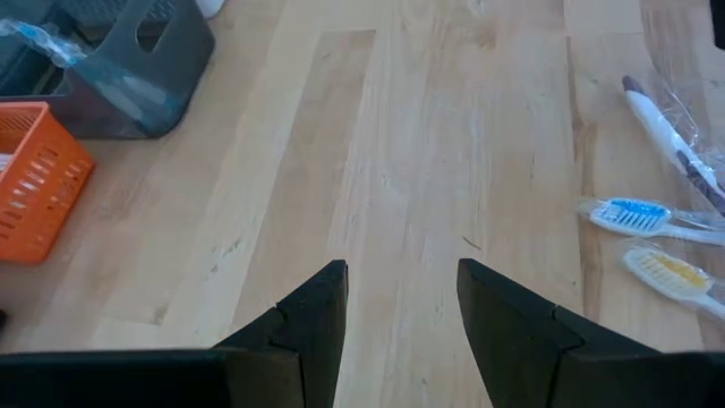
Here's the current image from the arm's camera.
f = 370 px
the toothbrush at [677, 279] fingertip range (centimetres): 15.9
